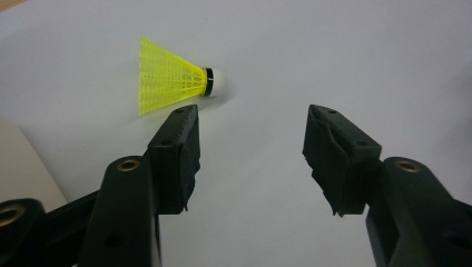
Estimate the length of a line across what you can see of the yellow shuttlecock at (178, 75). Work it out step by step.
Actual size ~ 7.2 cm
Endpoints: (139, 75), (223, 75)
Size in the image = 223 - 139 = 84 px
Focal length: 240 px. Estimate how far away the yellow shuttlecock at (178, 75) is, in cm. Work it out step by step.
Depth = focal length * actual size / size in the image = 240 * 7.2 / 84 = 20.6 cm
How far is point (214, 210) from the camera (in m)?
0.207
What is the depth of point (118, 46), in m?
0.244
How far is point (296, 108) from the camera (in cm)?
24.5
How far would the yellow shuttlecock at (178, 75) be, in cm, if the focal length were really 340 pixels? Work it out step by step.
Depth = focal length * actual size / size in the image = 340 * 7.2 / 84 = 29.1 cm
